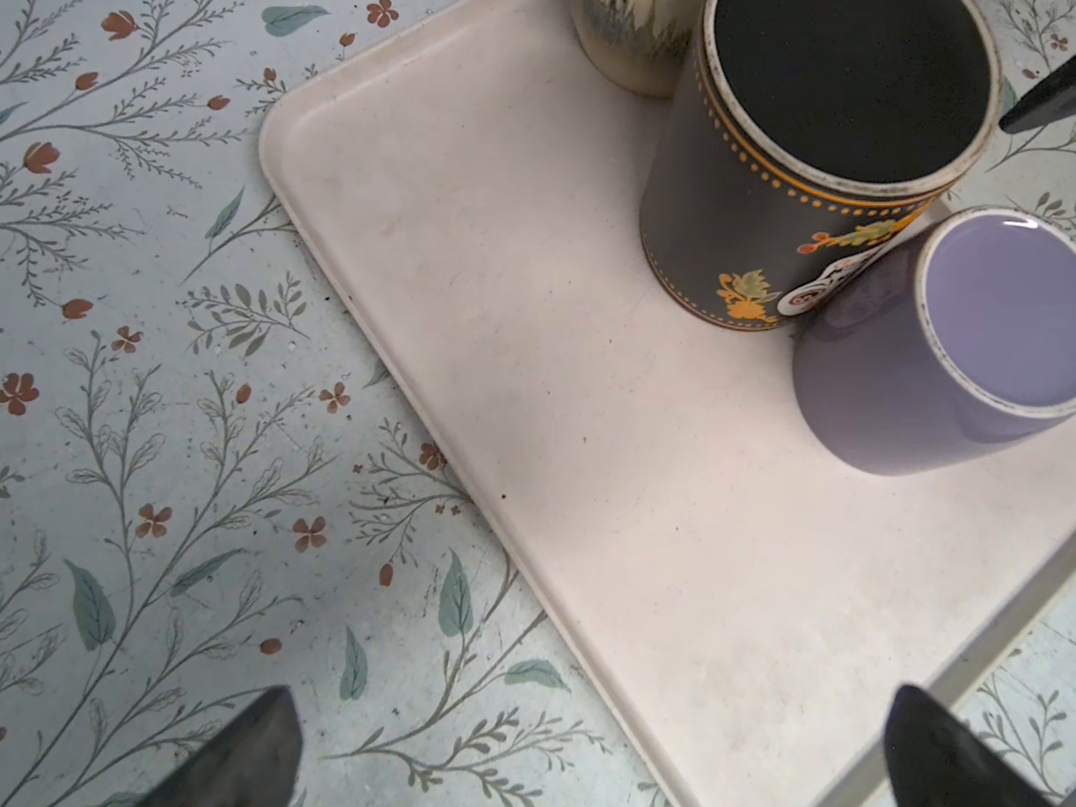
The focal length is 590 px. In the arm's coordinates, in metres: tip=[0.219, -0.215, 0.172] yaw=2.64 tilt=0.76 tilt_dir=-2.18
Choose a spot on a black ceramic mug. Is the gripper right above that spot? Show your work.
Black ceramic mug: pixel (810, 47)
Spot straight below the gripper: (556, 630)
Gap right in the image ≈ 0.078 m
Gap up in the image ≈ 0.174 m
Image right, in the arm's axes = (cos(yaw), sin(yaw)) = (cos(2.64), sin(2.64)) = (-0.877, 0.481)
Image up, in the arm's axes = (-sin(yaw), cos(yaw)) = (-0.481, -0.877)
Move = gap right * image right + gap up * image up = 0.078 * (-0.877, 0.481) + 0.174 * (-0.481, -0.877) = (-0.152, -0.115) m
Goal = tip + move = (0.219, -0.215) + (-0.152, -0.115) = (0.067, -0.330) m
Distance to move = sqrt((-0.152)^2 + (-0.115)^2) = 0.191 m
Lined up (within 0.02 m)? 0.191 >= 0.02, so no
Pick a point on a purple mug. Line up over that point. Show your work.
Purple mug: pixel (956, 351)
Spot straight below the gripper: (556, 630)
Gap right in the image ≈ 0.131 m
Gap up in the image ≈ 0.086 m
Image right, in the arm's axes = (cos(yaw), sin(yaw)) = (cos(2.64), sin(2.64)) = (-0.877, 0.481)
Image up, in the arm's axes = (-sin(yaw), cos(yaw)) = (-0.481, -0.877)
Move = gap right * image right + gap up * image up = 0.131 * (-0.877, 0.481) + 0.086 * (-0.481, -0.877) = (-0.156, -0.012) m
Goal = tip + move = (0.219, -0.215) + (-0.156, -0.012) = (0.063, -0.227) m
Distance to move = sqrt((-0.156)^2 + (-0.012)^2) = 0.156 m
Lined up before moving (within 0.02 m)? 0.156 >= 0.02, so no
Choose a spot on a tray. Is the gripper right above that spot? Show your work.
Tray: pixel (751, 583)
Spot straight below the gripper: (556, 630)
Gap right in the image ≈ 0.085 m
Gap up in the image ≈ 0.015 m
Image right, in the arm's axes = (cos(yaw), sin(yaw)) = (cos(2.64), sin(2.64)) = (-0.877, 0.481)
Image up, in the arm's axes = (-sin(yaw), cos(yaw)) = (-0.481, -0.877)
Move = gap right * image right + gap up * image up = 0.085 * (-0.877, 0.481) + 0.015 * (-0.481, -0.877) = (-0.082, 0.028) m
Goal = tip + move = (0.219, -0.215) + (-0.082, 0.028) = (0.137, -0.187) m
Distance to move = sqrt((-0.082)^2 + 0.028^2) = 0.087 m
Lined up (within 0.02 m)? 0.087 >= 0.02, so no
